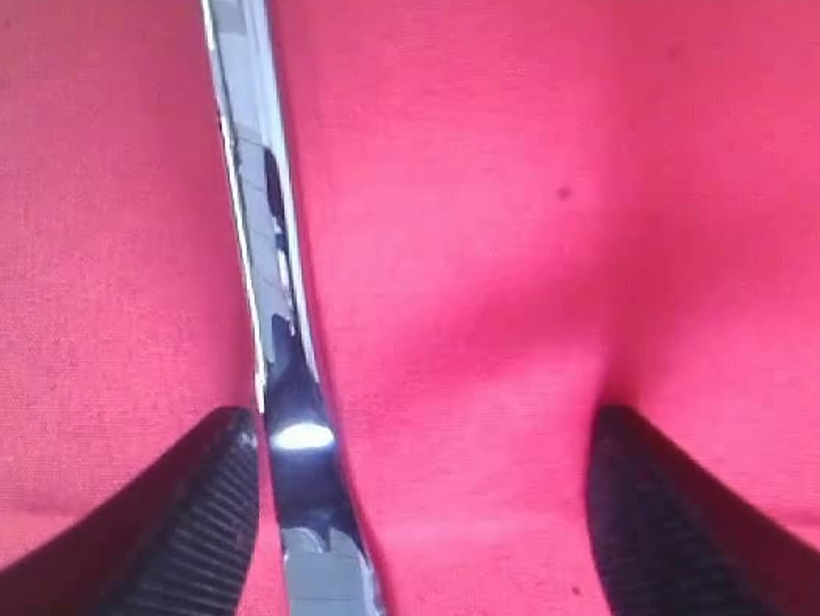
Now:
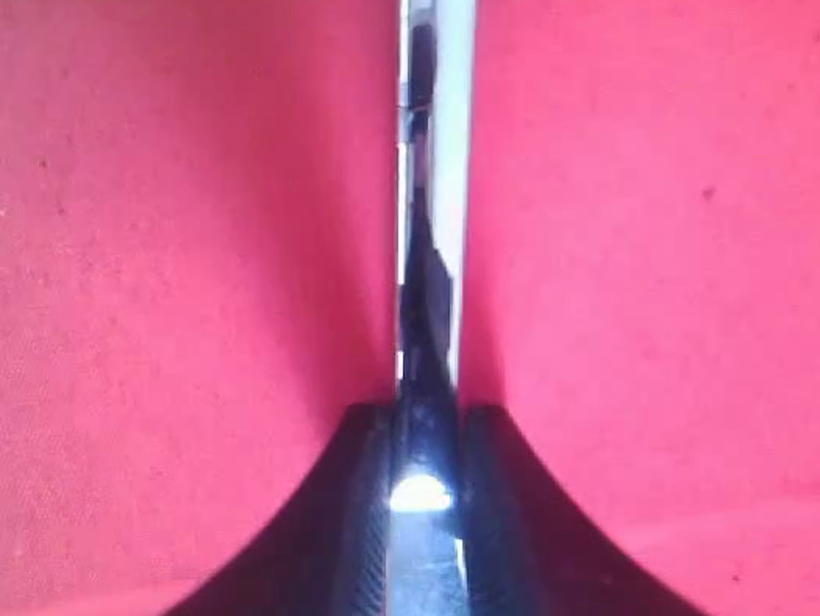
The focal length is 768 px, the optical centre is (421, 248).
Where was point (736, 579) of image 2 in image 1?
hidden
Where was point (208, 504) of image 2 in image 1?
[146, 438]
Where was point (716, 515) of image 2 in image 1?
hidden
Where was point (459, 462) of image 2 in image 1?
on the gripper
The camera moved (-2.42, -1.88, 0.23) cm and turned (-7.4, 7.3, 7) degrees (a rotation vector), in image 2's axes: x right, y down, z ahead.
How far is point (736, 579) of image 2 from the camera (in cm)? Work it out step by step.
Same point in image 1: hidden, so can't triangulate
Estimated depth ≈ 13.0 cm
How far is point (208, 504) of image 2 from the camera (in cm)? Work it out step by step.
Same point in image 1: (146, 438)
Lens distortion: small
Without the rotation = (146, 438) rotated by (7.4, -7.3, -7) degrees = (60, 382)
Disparity in x = 60 - 208 = -148 px
Pixels from centre = 60 - 421 = -361 px
Depth = (focal length × move right - pixels from centre × move ahead) / disparity = (768 × (-2.42) - (-361) × 0.23) / (-148) = (-1858.56 - (-83.03)) / (-148) = -1775.53 / (-148) = 12.0 cm
